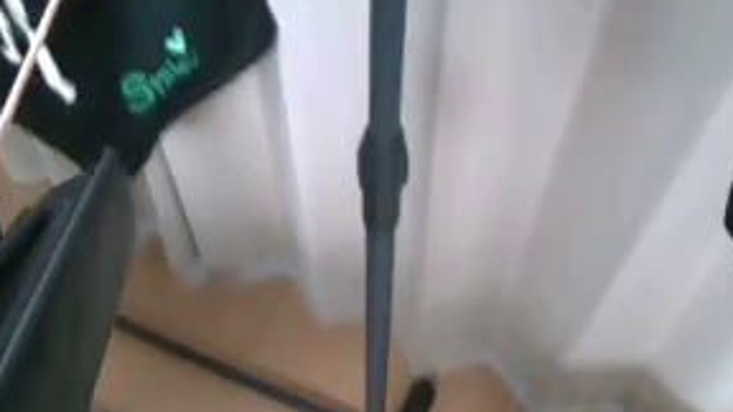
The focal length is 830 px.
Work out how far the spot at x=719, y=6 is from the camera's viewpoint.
About 64.2 cm

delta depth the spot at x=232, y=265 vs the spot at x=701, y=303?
About 46.2 cm

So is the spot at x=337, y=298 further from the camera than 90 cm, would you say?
Yes

